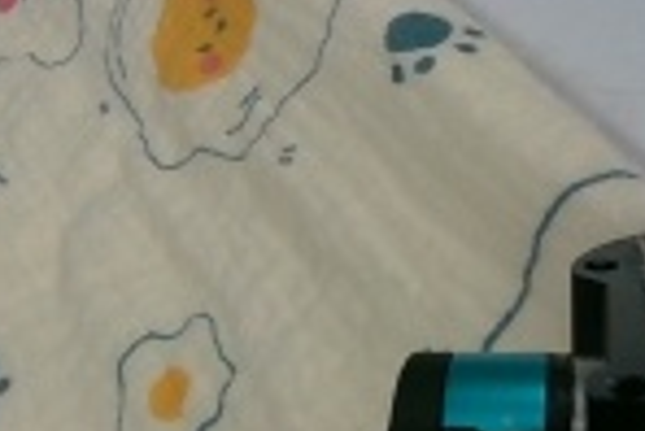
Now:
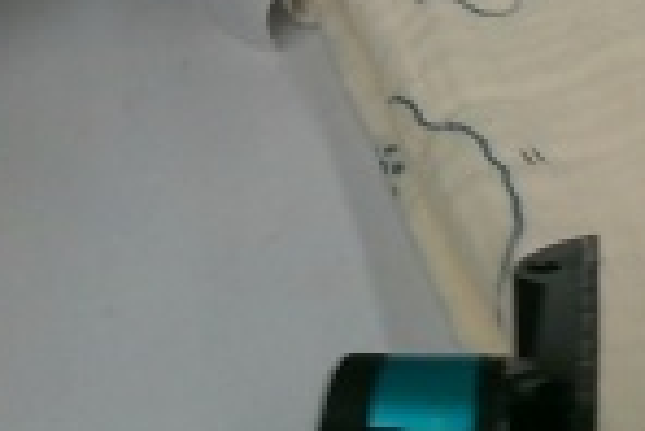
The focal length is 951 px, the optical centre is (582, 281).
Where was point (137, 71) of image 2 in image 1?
out of view
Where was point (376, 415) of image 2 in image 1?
on the gripper
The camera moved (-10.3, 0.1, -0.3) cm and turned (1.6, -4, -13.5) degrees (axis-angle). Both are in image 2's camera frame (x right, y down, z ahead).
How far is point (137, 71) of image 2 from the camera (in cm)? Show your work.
Same point in image 1: out of view, so can't triangulate
Estimated depth: about 27.4 cm
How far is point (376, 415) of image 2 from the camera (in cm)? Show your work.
Same point in image 1: it moves with the camera, so can't triangulate
Estimated depth: about 7.7 cm
